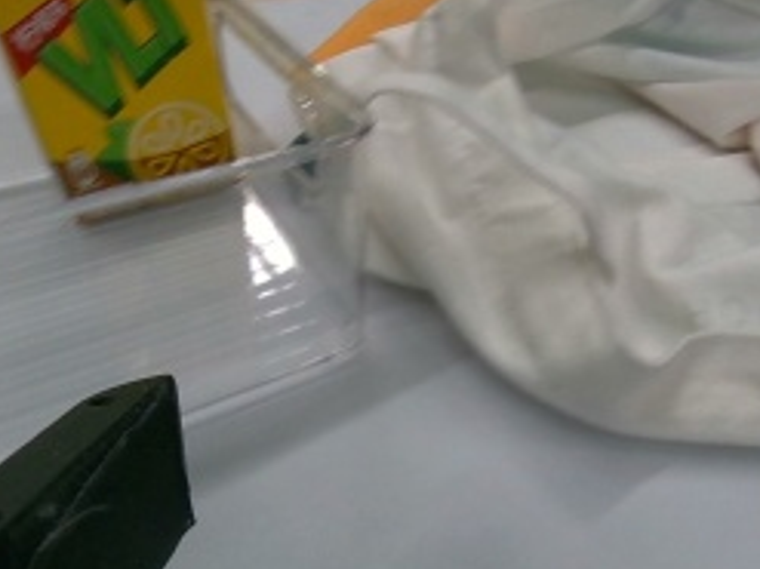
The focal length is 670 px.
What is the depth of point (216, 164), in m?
0.259
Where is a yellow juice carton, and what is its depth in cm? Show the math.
Pixel: (109, 50)
Endpoints: (22, 95), (214, 55)
Size in the image = sqrt((214 - 22)^2 + (95 - 55)^2) = 196 px
Physical size ≈ 6.3 cm
Depth = focal length * physical size / size in the image = 670 * 6.3 / 196 = 21.5 cm
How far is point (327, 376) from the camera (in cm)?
21.0
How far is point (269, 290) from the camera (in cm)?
23.2
